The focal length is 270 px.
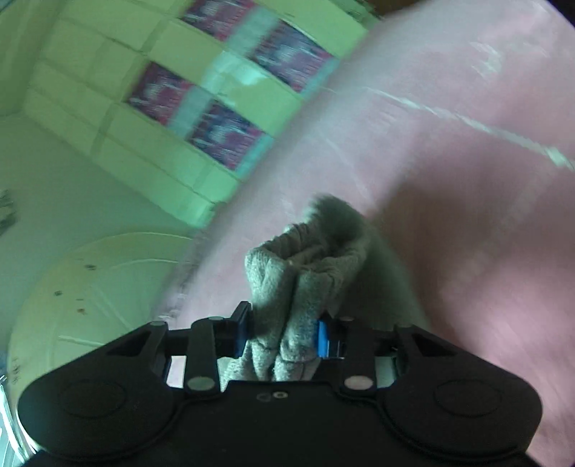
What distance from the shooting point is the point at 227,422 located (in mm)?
46

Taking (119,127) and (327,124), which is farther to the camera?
(119,127)

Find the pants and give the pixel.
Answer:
(306,273)

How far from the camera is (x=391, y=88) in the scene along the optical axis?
15.98 inches

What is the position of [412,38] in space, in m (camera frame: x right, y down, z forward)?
(0.307, -0.488, 0.436)

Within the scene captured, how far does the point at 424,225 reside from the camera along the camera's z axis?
0.20m

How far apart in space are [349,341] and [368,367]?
1.6 cm

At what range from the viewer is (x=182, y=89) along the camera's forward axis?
1.65 metres

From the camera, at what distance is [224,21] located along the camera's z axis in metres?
1.38

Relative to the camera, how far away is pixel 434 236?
0.605 feet

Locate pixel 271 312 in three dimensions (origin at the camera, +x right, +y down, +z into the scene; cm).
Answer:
(-0.5, 3.0, 12.0)

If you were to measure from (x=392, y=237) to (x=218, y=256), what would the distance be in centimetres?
69.1

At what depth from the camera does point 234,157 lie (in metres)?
1.96

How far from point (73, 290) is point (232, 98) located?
1.61m

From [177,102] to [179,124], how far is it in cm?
17.3

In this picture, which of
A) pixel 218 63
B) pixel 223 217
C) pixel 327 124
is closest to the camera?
pixel 327 124

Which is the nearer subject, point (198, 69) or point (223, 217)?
point (223, 217)

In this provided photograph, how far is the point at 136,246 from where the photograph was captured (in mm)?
1629
